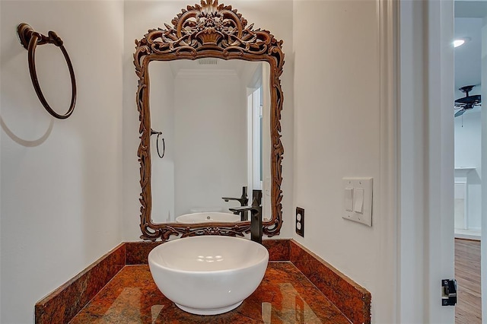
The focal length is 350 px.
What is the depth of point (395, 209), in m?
0.764
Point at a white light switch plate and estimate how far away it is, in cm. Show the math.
Position in the image: (366, 200)
Opposite edges: (356, 178), (360, 222)
Span in the image = √((360 - 356)² + (222 - 178)²) = 44 px
Real span ≈ 11.2 cm
Distance = focal length × real span / span in the image = 350 × 11.2 / 44 = 89.1 cm
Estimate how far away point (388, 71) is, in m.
0.788
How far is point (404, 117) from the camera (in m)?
0.762
